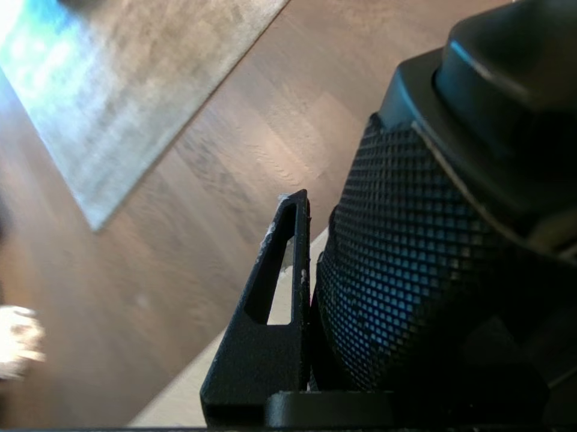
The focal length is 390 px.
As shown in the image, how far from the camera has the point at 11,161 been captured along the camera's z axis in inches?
92.05

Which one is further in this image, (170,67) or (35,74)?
(35,74)

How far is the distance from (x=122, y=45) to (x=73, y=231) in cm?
98.3

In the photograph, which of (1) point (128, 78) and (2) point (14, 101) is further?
(2) point (14, 101)

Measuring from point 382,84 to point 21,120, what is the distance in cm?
210.8

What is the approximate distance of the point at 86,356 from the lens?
1.841 meters

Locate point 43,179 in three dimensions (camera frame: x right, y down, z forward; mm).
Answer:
(-1319, -200, 2177)

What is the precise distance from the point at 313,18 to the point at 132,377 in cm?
170.0

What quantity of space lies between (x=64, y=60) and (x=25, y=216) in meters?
0.893

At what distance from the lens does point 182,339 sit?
161.7cm

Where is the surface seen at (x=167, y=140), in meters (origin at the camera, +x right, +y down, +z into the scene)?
(-0.547, -0.345, 1.811)

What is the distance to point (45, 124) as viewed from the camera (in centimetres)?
222.8

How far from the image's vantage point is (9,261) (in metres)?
2.208

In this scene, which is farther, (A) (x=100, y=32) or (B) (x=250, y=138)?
(A) (x=100, y=32)

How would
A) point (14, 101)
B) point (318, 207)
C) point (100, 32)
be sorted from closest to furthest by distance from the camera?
point (318, 207), point (100, 32), point (14, 101)

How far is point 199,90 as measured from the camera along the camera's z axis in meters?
1.779

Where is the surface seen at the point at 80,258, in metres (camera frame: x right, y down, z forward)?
(-1.017, 0.211, 1.960)

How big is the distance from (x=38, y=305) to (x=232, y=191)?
49.80 inches

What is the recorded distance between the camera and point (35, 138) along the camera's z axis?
225.9cm

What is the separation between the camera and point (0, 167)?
7.783 ft

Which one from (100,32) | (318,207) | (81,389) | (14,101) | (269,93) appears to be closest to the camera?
(318,207)

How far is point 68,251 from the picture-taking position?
2.003 metres

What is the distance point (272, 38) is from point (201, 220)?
830mm
